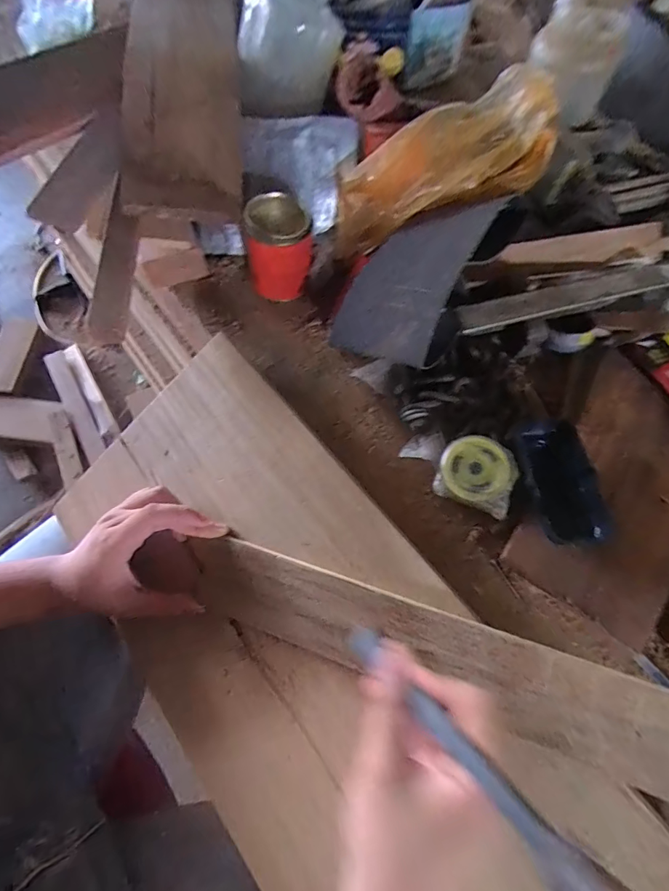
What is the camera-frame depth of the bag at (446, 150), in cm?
47.7
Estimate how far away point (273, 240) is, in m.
0.45
